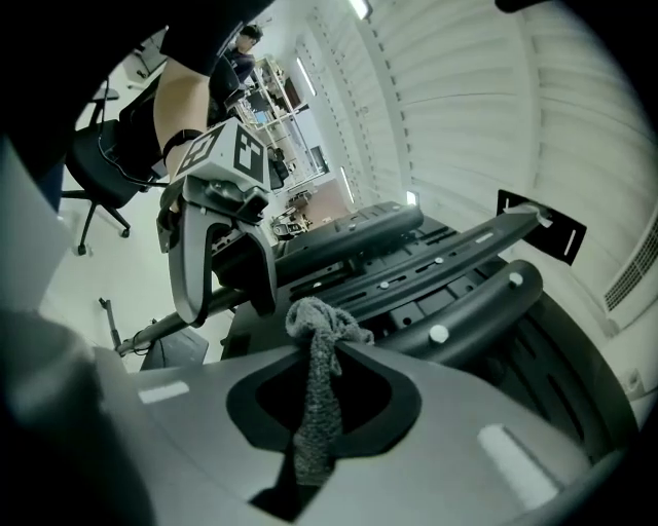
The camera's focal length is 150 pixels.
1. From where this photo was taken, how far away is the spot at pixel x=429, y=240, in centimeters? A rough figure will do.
32 centimeters
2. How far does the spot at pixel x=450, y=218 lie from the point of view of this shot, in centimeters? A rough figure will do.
174 centimeters
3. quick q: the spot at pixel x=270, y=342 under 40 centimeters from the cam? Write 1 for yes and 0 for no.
1
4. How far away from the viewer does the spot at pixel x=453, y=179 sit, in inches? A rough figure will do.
55 inches
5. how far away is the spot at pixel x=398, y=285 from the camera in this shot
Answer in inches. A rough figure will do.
8 inches
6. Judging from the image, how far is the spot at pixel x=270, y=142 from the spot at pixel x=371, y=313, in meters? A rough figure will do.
5.26 meters
